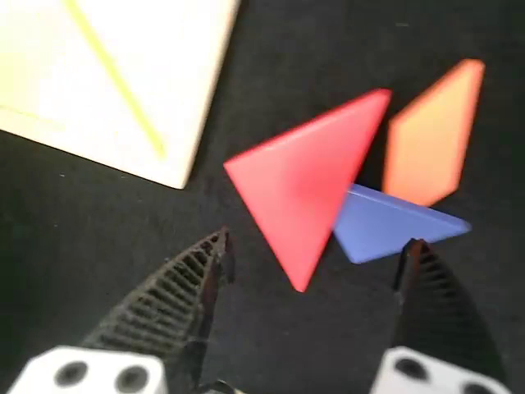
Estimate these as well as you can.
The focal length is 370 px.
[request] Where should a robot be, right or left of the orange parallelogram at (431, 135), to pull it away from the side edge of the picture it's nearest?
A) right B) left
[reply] B
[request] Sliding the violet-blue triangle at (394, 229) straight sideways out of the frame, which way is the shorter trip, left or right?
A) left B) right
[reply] B
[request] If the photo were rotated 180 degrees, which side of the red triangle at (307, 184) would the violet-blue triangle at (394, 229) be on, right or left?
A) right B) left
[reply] B
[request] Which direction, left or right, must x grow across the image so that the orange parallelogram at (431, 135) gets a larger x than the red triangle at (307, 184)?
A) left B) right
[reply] B
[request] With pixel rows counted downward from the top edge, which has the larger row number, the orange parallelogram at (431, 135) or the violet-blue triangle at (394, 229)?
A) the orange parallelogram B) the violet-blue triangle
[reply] B
